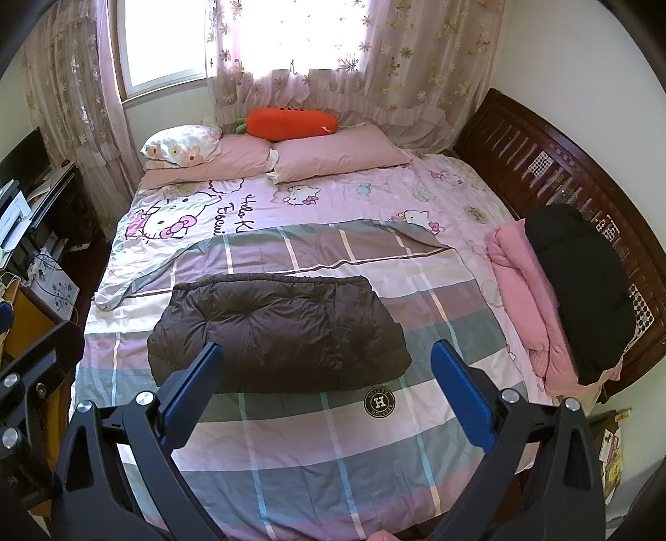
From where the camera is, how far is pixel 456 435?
52.4 cm

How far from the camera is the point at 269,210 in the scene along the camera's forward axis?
0.97m

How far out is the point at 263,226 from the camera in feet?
3.00

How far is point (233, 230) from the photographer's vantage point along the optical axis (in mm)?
888

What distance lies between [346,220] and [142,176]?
1.38 meters

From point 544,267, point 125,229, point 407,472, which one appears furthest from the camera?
point 125,229

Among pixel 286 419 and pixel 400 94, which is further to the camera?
pixel 400 94

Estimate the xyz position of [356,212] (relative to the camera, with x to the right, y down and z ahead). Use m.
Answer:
(0.109, -0.239, 0.998)

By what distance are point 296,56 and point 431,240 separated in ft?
3.66

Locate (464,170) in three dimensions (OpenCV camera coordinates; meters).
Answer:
(0.837, -0.632, 1.332)

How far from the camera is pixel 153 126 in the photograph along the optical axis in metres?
1.05

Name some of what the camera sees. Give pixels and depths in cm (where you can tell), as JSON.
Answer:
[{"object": "pillows", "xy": [333, 158], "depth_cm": 112.0}, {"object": "black garment", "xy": [579, 291]}, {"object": "carrot plush", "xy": [291, 123], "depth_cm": 116.4}]

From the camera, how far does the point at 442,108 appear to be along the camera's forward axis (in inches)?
49.07

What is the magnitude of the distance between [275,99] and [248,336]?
125.3cm

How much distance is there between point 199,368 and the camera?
88 millimetres

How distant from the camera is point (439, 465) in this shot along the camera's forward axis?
18.73 inches

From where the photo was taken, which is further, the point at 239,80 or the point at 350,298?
the point at 239,80

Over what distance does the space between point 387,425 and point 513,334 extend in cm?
53.6
